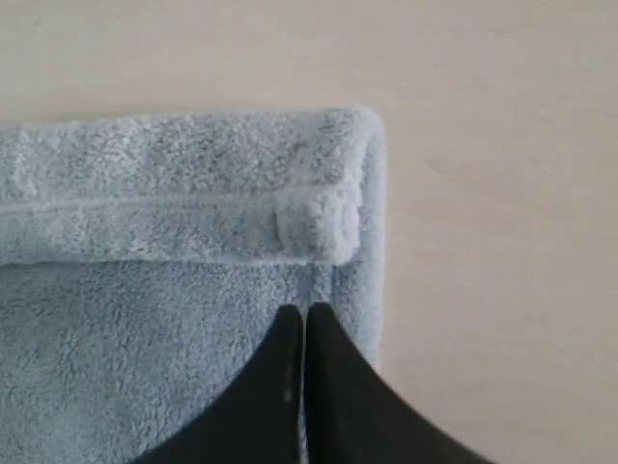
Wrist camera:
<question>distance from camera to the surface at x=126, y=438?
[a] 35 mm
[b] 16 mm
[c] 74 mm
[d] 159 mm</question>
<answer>[d] 159 mm</answer>
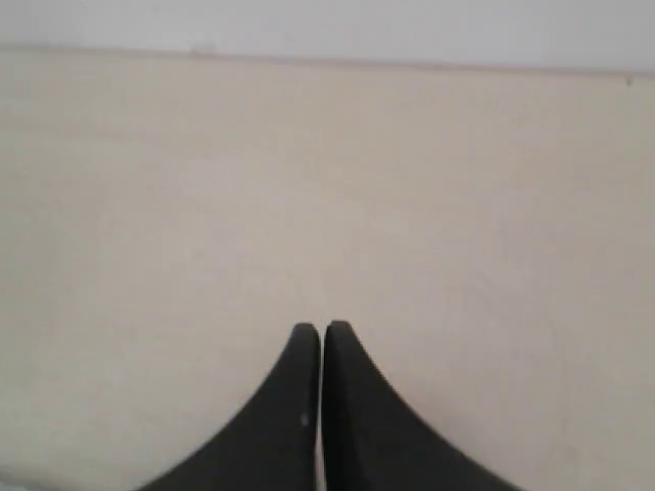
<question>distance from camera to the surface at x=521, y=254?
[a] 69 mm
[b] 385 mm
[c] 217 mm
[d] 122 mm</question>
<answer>[c] 217 mm</answer>
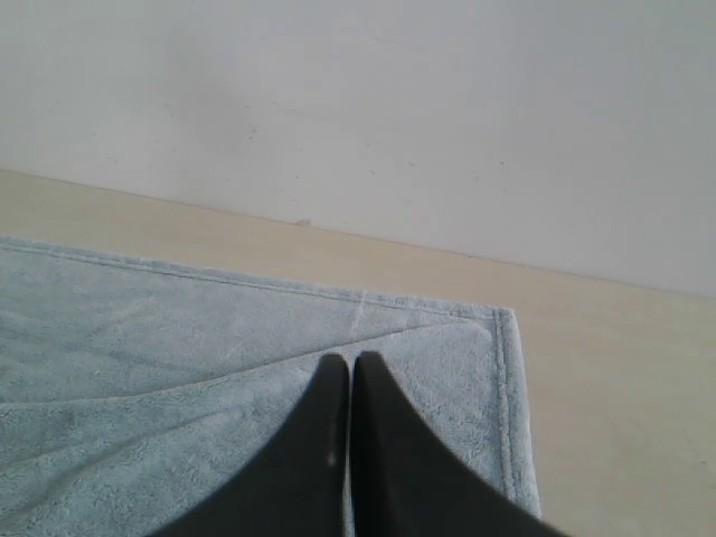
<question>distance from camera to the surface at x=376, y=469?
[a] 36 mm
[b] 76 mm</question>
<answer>[b] 76 mm</answer>
